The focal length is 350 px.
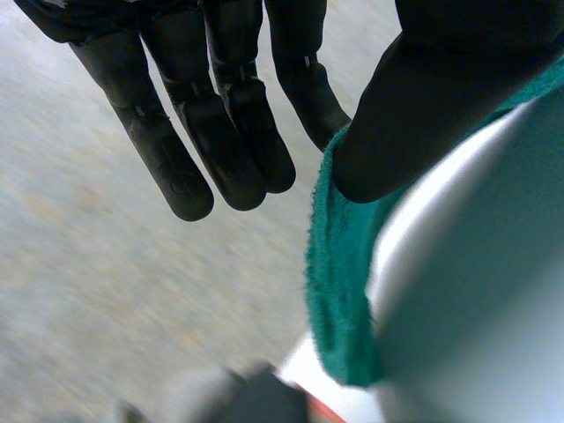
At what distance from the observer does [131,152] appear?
0.560 m

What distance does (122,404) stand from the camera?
1.720ft

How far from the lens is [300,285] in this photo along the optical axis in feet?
1.940
